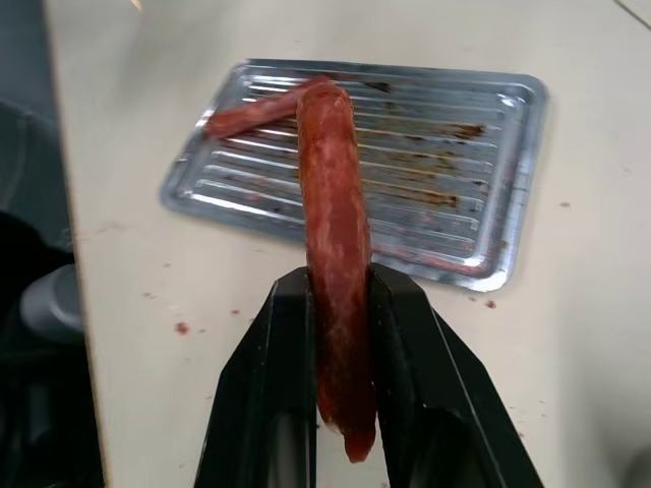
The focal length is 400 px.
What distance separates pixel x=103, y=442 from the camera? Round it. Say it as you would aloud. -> twenty-three centimetres
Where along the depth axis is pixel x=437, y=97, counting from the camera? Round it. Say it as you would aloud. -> twenty-five centimetres
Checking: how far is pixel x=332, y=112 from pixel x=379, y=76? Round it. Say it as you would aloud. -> nineteen centimetres
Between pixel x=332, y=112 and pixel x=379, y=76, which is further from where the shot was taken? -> pixel x=379, y=76
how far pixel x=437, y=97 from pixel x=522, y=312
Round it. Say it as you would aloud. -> fourteen centimetres
